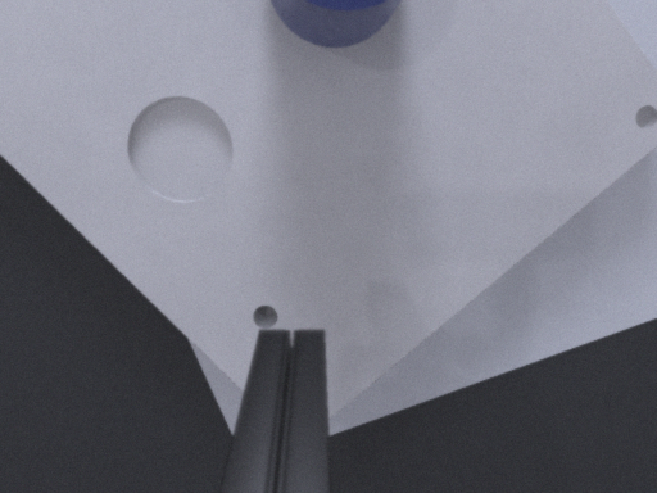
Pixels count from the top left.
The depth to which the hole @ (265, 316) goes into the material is 0.014 metres.
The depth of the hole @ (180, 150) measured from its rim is 0.004 metres.
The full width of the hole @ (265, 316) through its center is 0.010 metres.
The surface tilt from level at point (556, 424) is 0°.
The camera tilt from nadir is 12°.
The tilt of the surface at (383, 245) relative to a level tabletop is 0°.
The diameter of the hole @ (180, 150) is 0.039 metres.
